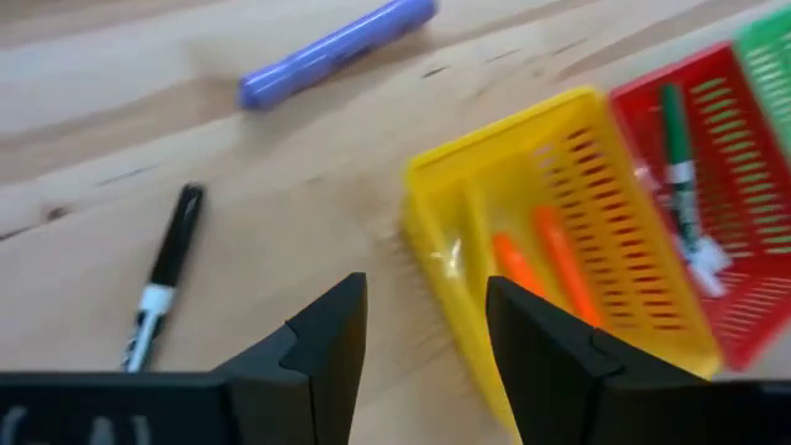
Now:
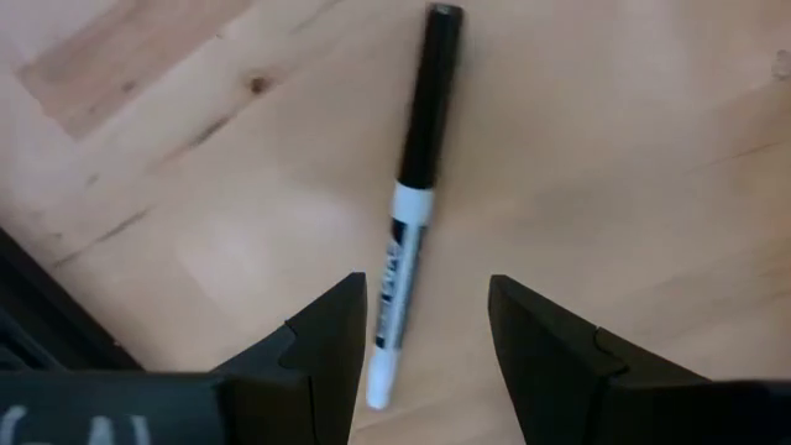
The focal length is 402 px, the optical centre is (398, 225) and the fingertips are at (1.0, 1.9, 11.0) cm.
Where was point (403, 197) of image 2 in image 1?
[147, 293]
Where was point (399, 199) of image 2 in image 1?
[144, 295]
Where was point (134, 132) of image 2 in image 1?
out of view
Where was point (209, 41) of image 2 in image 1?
[26, 182]
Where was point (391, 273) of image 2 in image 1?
[128, 353]
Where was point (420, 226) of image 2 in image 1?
[159, 316]
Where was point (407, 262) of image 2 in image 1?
[143, 343]
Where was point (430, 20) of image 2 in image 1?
[183, 195]
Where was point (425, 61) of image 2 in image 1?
[177, 212]
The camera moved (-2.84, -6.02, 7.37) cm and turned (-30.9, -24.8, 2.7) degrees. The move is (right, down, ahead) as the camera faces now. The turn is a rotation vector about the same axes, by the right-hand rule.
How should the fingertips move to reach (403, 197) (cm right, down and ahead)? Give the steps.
Same point in image 1: (147, 293)
Lens distortion: small
With the camera's turn undone = (147, 293) rotated by (30.9, 24.8, -2.7) degrees = (342, 78)
Parallax in y = 78 - 197 = -119 px
Pixels from centre = 78 - 225 = -147 px
Depth = (focal length × move down - pixels from centre × move ahead) / parallax = (402 × (-6.02) - (-147) × 7.37) / (-119) = (-2420.04 - (-1083.39)) / (-119) = -1336.65 / (-119) = 11.2 cm
Right of the camera = (x - centre x) × depth / focal length = (403 - 398) × 11.2 / 402 = 0.1 cm
Down from the camera = (y - centre y) × depth / focal length = (197 - 225) × 11.2 / 402 = -0.8 cm
Offset = (right, down, depth) - fingertips = (0.1, -0.8, 11.2) - (1.0, 1.9, 11.0) = (-0.9, -2.7, 0.2) cm
Is that point where the fingertips would close? no
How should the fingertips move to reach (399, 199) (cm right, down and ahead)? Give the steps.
Same point in image 1: (144, 295)
Lens distortion: small
With the camera's turn undone = (144, 295) rotated by (30.9, 24.8, -2.7) degrees = (340, 81)
Parallax in y = 81 - 199 = -118 px
Pixels from centre = 81 - 225 = -144 px
Depth = (focal length × move down - pixels from centre × move ahead) / parallax = (402 × (-6.02) - (-144) × 7.37) / (-118) = (-2420.04 - (-1061.28)) / (-118) = -1358.76 / (-118) = 11.5 cm
Right of the camera = (x - centre x) × depth / focal length = (399 - 398) × 11.5 / 402 = 0.0 cm
Down from the camera = (y - centre y) × depth / focal length = (199 - 225) × 11.5 / 402 = -0.7 cm
Offset = (right, down, depth) - fingertips = (0.0, -0.7, 11.5) - (1.0, 1.9, 11.0) = (-1.0, -2.6, 0.5) cm
Is that point where the fingertips would close? no
